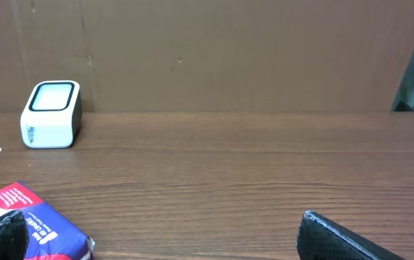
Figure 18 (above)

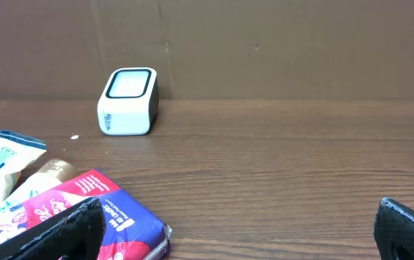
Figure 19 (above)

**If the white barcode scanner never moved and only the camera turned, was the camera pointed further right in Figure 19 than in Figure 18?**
no

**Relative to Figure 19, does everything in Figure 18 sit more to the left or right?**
left

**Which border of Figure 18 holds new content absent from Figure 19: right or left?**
right

